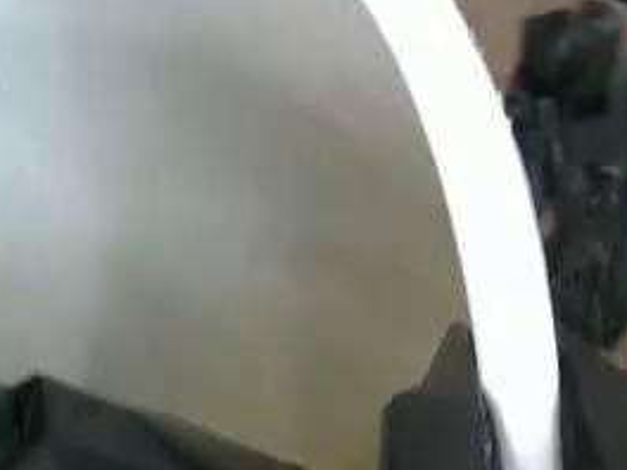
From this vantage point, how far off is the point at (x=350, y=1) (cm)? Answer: 15.4 centimetres
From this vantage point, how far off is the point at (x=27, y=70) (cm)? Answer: 21.0 centimetres
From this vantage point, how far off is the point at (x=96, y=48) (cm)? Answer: 20.7 centimetres
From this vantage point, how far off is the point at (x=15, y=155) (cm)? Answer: 22.3 centimetres
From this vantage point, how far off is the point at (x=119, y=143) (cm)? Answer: 22.5 centimetres
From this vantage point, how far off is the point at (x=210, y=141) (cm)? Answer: 21.9 centimetres
